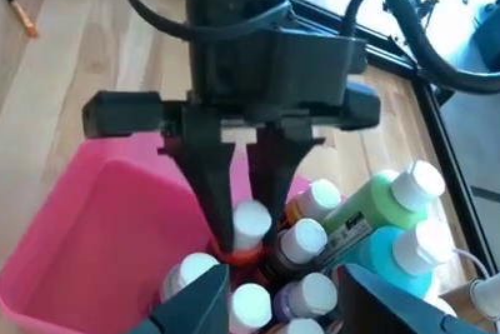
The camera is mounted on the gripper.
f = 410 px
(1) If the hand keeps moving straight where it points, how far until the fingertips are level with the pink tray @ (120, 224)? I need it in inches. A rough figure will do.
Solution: 9 in.
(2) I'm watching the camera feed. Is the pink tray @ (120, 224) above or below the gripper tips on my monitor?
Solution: The pink tray @ (120, 224) appears above the gripper tips in the photo.
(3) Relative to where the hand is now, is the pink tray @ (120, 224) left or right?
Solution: That's left.
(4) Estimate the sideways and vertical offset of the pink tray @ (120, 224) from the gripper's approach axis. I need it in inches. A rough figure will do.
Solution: Move the gripper 5 in left and 3 in down.
